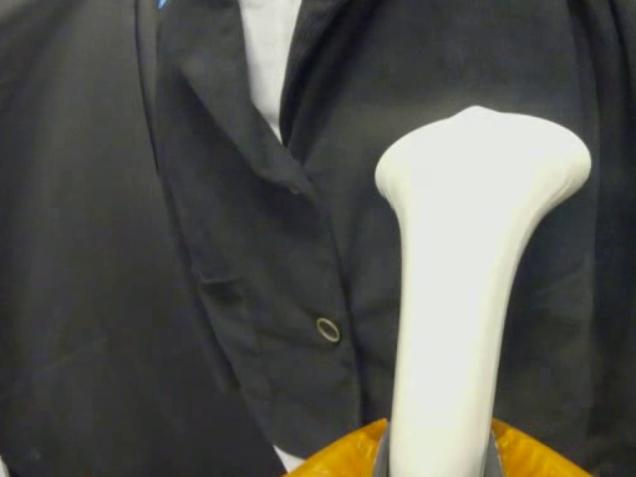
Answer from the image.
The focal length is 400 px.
Question: What's nearer the camera in this picture, point 626,402 or point 172,95? Tell me briefly.
Answer: I'd say point 626,402.

Question: Of point 354,108 and point 367,441, is the latter farther from the camera?
Answer: no

Question: How far is point 133,126 from where the picture was taken? Round it. Tell me briefly.
Answer: It's about 0.95 metres away.

Question: Could you estimate how far point 385,231 is from the camera? Round it. Tell me briefly.
Answer: It's roughly 0.25 metres from the lens.

Question: I'd like the distance from the camera to point 443,62. Round it. Tell me briefly.
Answer: I'd say 0.20 metres.

Question: Based on this photo, what's the distance between point 172,95 and point 385,231? Round it. Tell me briefly.
Answer: Around 0.24 metres, point to point.

